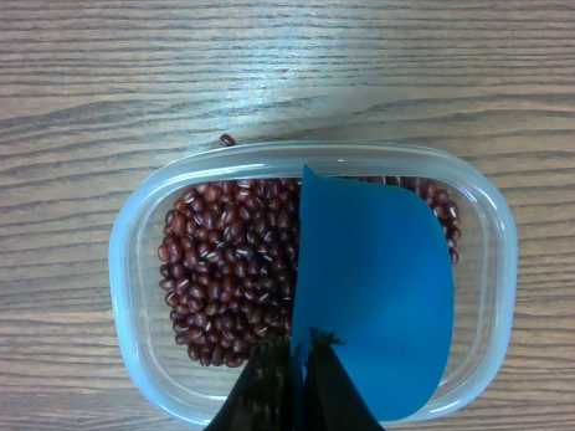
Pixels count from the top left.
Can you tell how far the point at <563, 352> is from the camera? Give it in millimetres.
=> 244mm.
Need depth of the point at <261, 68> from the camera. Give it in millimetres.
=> 209mm.
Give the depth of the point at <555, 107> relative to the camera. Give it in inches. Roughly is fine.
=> 8in.
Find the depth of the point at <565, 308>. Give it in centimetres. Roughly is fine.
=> 24cm.
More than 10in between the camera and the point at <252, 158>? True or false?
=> False.
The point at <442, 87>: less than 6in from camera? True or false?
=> False.
